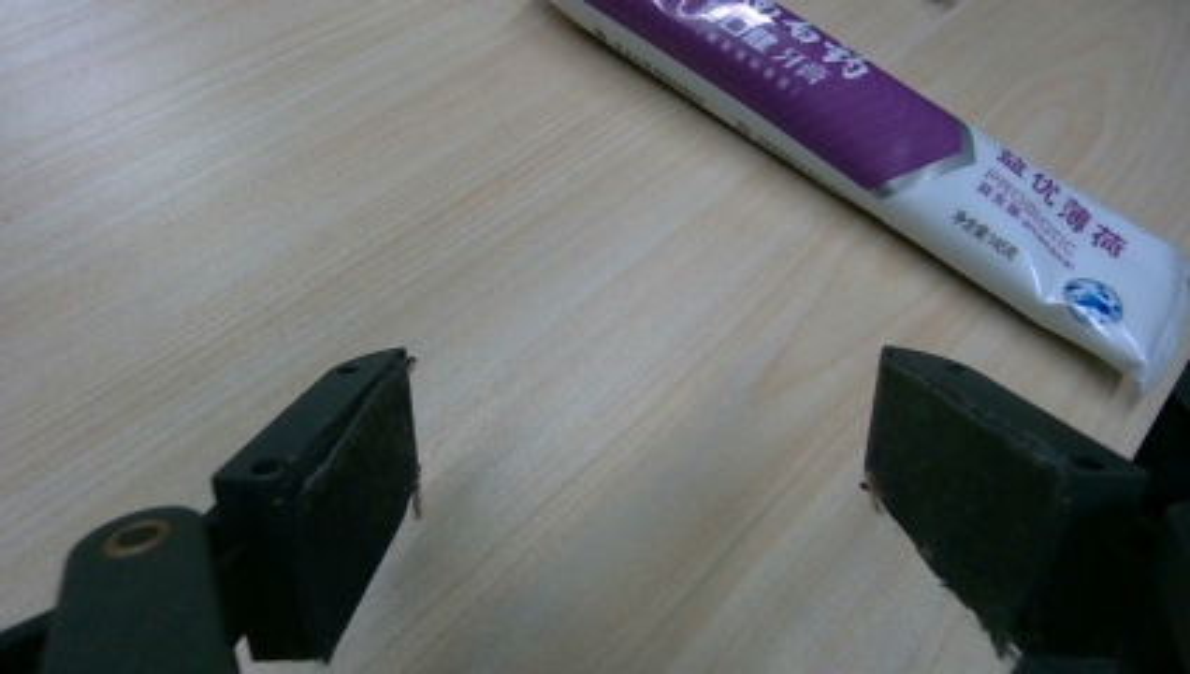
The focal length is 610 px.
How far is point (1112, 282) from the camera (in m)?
0.14
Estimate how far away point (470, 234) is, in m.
0.15
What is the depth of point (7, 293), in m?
0.13
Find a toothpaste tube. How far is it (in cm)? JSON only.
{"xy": [1087, 273], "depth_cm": 14.3}
